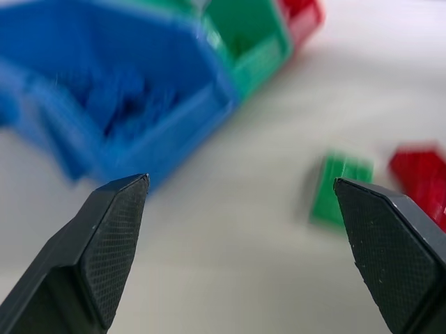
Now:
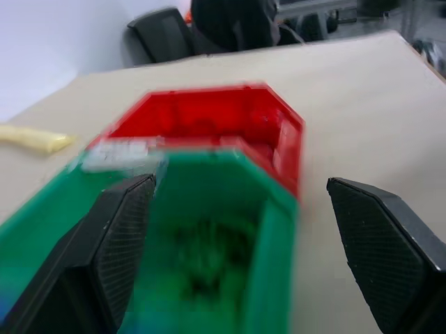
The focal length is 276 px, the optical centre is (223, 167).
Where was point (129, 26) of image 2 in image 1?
out of view
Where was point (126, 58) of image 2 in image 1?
out of view
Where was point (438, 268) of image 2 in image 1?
on the gripper
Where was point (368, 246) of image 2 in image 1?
on the gripper
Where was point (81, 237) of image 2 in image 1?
on the gripper
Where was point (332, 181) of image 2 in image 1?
on the gripper
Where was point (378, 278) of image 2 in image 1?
on the gripper
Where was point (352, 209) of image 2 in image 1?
on the gripper
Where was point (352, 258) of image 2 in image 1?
on the gripper
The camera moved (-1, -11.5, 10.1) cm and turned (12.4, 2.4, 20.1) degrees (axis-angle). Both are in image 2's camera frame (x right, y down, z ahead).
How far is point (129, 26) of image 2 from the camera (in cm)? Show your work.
Same point in image 1: out of view, so can't triangulate
Depth ~ 87.4 cm
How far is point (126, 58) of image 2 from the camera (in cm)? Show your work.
Same point in image 1: out of view, so can't triangulate
Depth ~ 87.9 cm
